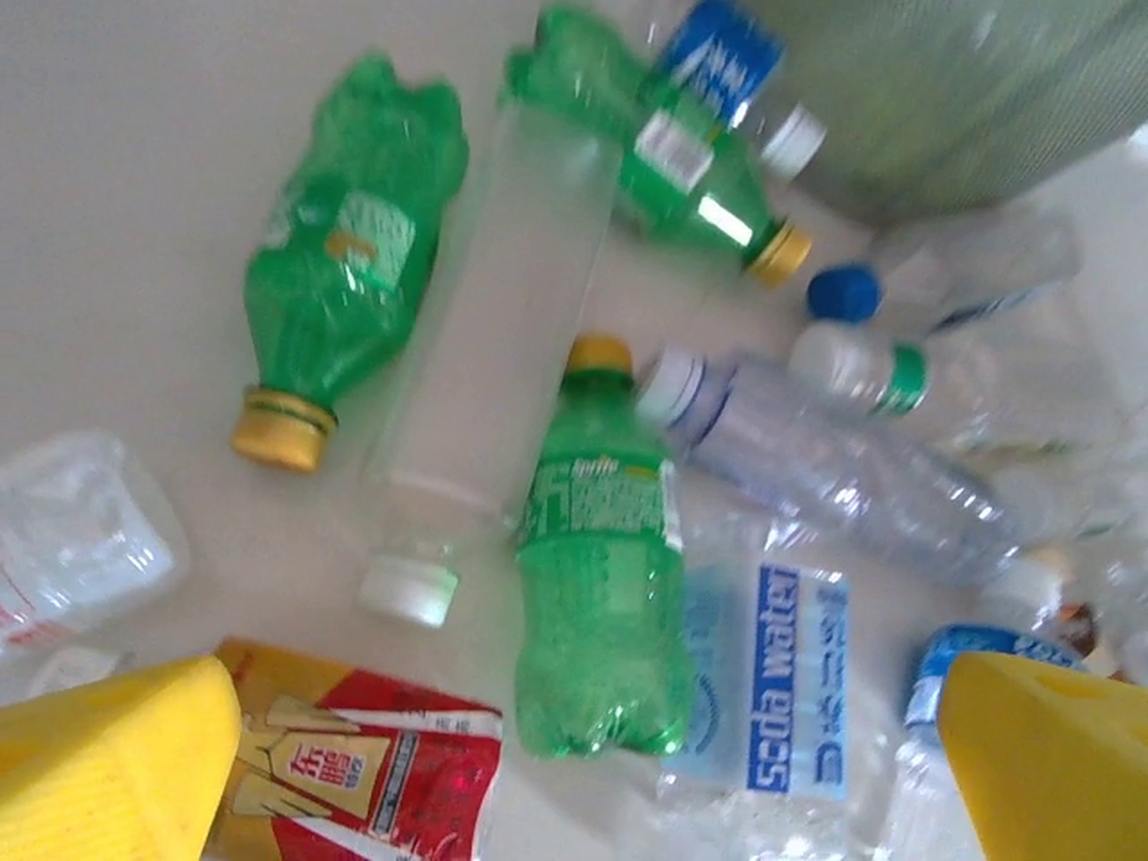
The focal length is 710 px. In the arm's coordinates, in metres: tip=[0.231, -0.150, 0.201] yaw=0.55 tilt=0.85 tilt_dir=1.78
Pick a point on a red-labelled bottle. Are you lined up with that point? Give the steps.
Red-labelled bottle: at (368, 772)
Spot straight below the gripper: (427, 685)
Error right in the image ≈ -0.016 m
Error up in the image ≈ -0.023 m
Image right, in the arm's axes = (cos(yaw), sin(yaw)) = (cos(0.55), sin(0.55)) = (0.853, 0.523)
Image up, in the arm's axes = (-sin(yaw), cos(yaw)) = (-0.523, 0.853)
Move = error right · image right + error up · image up = -0.016 · (0.853, 0.523) + (-0.023) · (-0.523, 0.853) = (-0.002, -0.028) m
Goal = tip + move = (0.231, -0.150) + (-0.002, -0.028) = (0.229, -0.178) m
Length of the move = √((-0.002)² + (-0.028)²) = 0.028 m
Lined up (within 0.02 m)? 0.028 ≥ 0.02, so no
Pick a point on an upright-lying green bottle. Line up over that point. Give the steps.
Upright-lying green bottle: at (601, 592)
Spot straight below the gripper: (427, 685)
Error right in the image ≈ 0.056 m
Error up in the image ≈ 0.029 m
Image right, in the arm's axes = (cos(yaw), sin(yaw)) = (cos(0.55), sin(0.55)) = (0.853, 0.523)
Image up, in the arm's axes = (-sin(yaw), cos(yaw)) = (-0.523, 0.853)
Move = error right · image right + error up · image up = 0.056 · (0.853, 0.523) + 0.029 · (-0.523, 0.853) = (0.033, 0.054) m
Goal = tip + move = (0.231, -0.150) + (0.033, 0.054) = (0.264, -0.096) m
Length of the move = √(0.033² + 0.054²) = 0.063 m
Lined up to begin with (within 0.02 m)? 0.063 ≥ 0.02, so no
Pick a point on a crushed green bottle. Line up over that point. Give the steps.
Crushed green bottle: at (350, 252)
Spot straight below the gripper: (427, 685)
Error right in the image ≈ -0.037 m
Error up in the image ≈ 0.137 m
Image right, in the arm's axes = (cos(yaw), sin(yaw)) = (cos(0.55), sin(0.55)) = (0.853, 0.523)
Image up, in the arm's axes = (-sin(yaw), cos(yaw)) = (-0.523, 0.853)
Move = error right · image right + error up · image up = -0.037 · (0.853, 0.523) + 0.137 · (-0.523, 0.853) = (-0.103, 0.098) m
Goal = tip + move = (0.231, -0.150) + (-0.103, 0.098) = (0.128, -0.052) m
Length of the move = √((-0.103)² + 0.098²) = 0.142 m
Lined up to begin with (within 0.02 m)? 0.142 ≥ 0.02, so no
